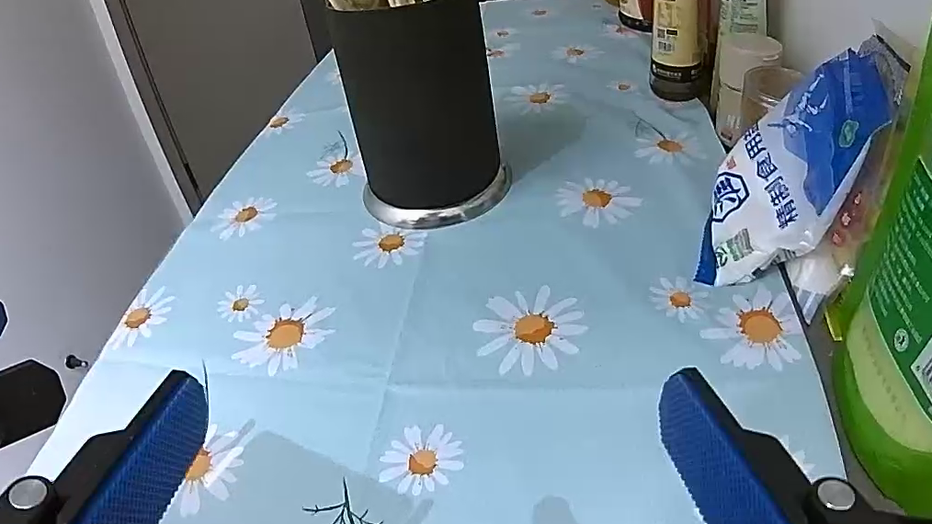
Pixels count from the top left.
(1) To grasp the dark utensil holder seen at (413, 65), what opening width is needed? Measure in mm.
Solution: 100 mm
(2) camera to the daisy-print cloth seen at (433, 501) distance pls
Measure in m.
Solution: 0.244 m
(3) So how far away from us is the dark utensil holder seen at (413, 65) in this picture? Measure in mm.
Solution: 354 mm
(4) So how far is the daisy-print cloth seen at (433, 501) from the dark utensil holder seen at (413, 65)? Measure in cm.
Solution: 25.7 cm
